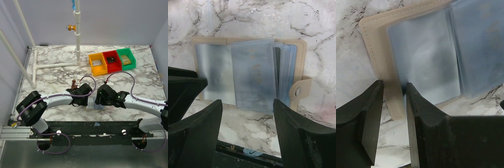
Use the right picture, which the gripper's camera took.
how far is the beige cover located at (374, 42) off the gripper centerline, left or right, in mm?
Left 14 mm.
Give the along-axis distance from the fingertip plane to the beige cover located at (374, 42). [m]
0.020 m.
